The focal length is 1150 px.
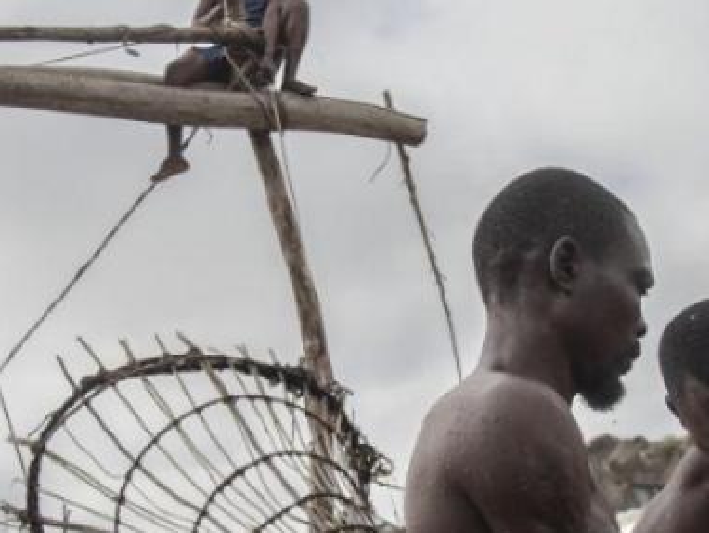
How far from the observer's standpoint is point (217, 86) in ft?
24.5

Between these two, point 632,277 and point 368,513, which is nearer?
point 632,277

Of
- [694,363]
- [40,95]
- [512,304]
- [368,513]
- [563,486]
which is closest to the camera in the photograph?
[563,486]

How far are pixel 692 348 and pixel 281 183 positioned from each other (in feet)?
16.8

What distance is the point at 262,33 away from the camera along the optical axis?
286 inches

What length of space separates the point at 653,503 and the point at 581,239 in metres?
1.34

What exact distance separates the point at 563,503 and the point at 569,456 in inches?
2.8

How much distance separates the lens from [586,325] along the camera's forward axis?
195 cm

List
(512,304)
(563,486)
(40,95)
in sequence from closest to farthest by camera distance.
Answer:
(563,486), (512,304), (40,95)

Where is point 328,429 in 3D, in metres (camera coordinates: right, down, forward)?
(-0.12, 0.74, 5.13)

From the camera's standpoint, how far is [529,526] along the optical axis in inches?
65.1

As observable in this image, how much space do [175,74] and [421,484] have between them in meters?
5.89

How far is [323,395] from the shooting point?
513cm

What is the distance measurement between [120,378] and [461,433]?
3.28m

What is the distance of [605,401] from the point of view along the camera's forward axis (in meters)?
2.02

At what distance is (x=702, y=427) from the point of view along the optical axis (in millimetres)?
2620

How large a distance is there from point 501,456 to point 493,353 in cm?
31

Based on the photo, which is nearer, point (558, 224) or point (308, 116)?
point (558, 224)

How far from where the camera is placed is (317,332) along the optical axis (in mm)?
7204

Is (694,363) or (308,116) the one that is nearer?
(694,363)

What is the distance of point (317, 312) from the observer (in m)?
7.22

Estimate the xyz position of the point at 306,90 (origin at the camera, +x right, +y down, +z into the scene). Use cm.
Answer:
(-31, -113, 751)

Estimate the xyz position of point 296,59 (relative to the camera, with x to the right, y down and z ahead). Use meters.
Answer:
(-0.37, -1.31, 7.43)
